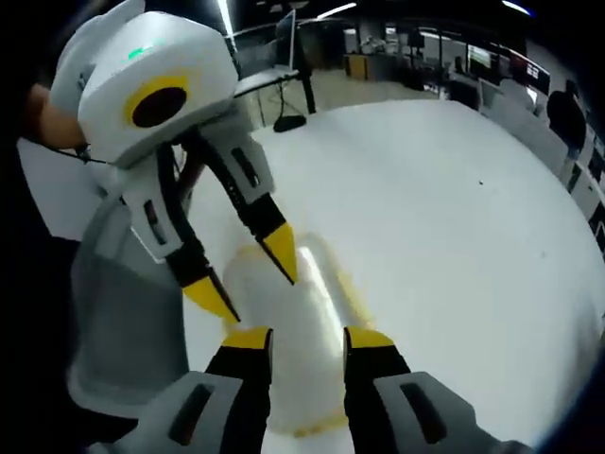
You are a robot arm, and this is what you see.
### Pixel <358, 100> is it farther from camera than pixel <263, 270>?
A) Yes
B) No
A)

### Camera-wise, pixel <461, 251> or pixel <189, 212>, which is closer?
A) pixel <461, 251>
B) pixel <189, 212>
A)

### Find the depth of pixel <206, 116>.
A) 5.0 in
B) 3.4 in
C) 7.4 in
B)

